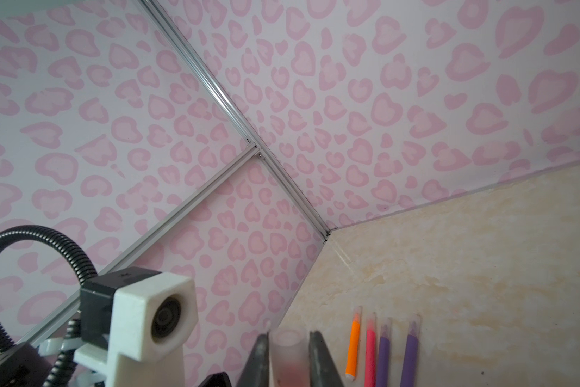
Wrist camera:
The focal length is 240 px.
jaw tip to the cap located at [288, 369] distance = 0.8 centimeters
